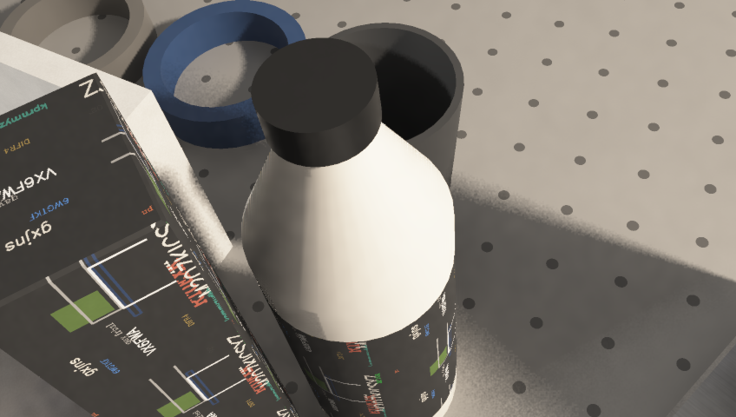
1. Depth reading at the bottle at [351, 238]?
roughly 19.0 centimetres
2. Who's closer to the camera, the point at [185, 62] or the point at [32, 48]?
the point at [32, 48]
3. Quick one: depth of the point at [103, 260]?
roughly 13.4 centimetres
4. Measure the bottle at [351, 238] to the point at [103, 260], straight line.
roughly 7.2 centimetres
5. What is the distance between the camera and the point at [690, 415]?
roughly 29.7 centimetres
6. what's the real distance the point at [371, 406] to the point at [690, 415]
roughly 13.4 centimetres
